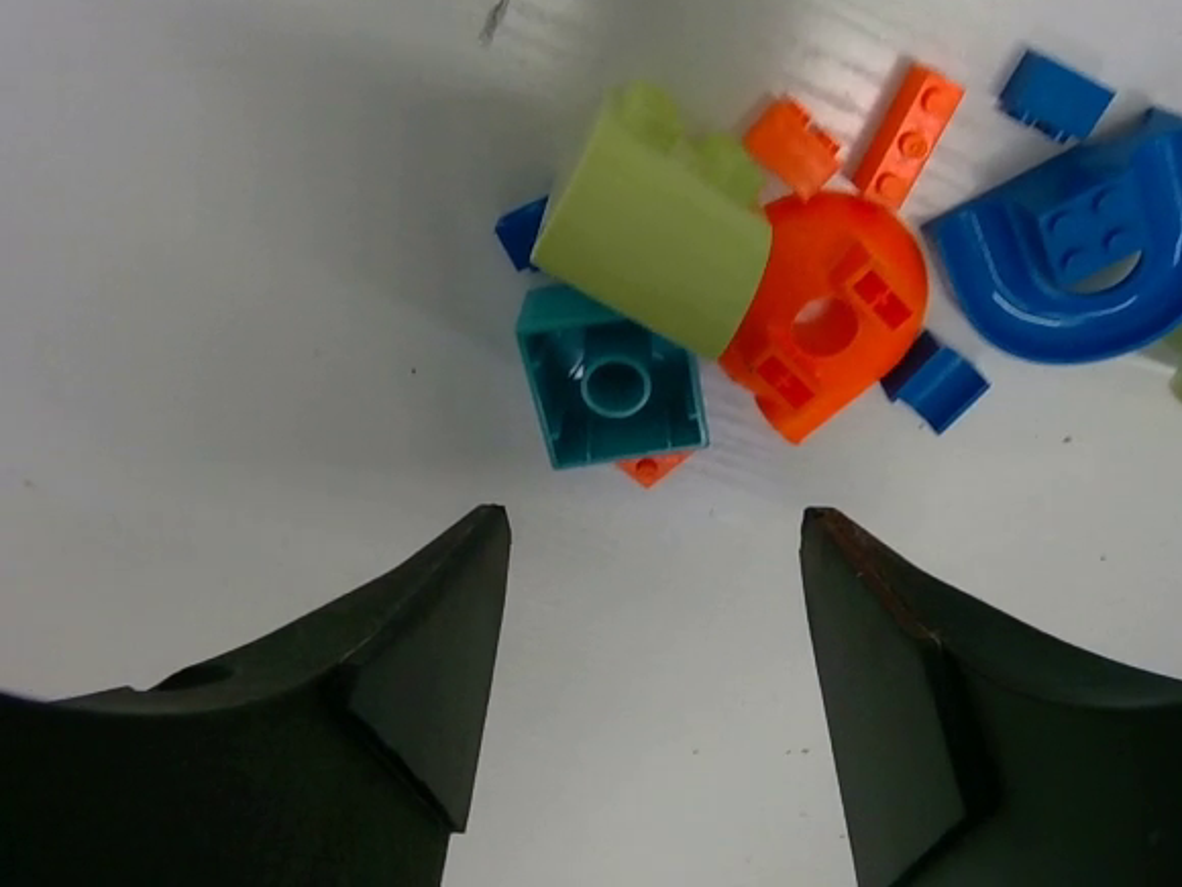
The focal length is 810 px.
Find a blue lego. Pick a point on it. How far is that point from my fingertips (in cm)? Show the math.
Where the fingertips would meet: pixel (651, 524), depth ≈ 14.9 cm
Blue lego: pixel (1048, 96), depth ≈ 14.1 cm
Forward = object depth - fingertip depth = 14.1 - 14.9 = -0.8 cm
Right of the fingertips ≈ 7.0 cm
Down from the fingertips ≈ -7.7 cm
Distance = √(forward² + right² + down²) = √((-0.8)² + 7.0² + (-7.7)²) = 10.4 cm
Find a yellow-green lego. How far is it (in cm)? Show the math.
Position in the image: (655, 225)
Opposite edges: (577, 167), (763, 268)
Span in the image = √((763 - 577)² + (268 - 167)²) = 212 px
True span ≈ 3.1 cm
Distance from the camera = focal length × true span / span in the image = 810 × 3.1 / 212 = 11.8 cm
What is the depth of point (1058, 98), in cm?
14.1
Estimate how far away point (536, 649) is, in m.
0.215
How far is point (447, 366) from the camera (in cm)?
17.1
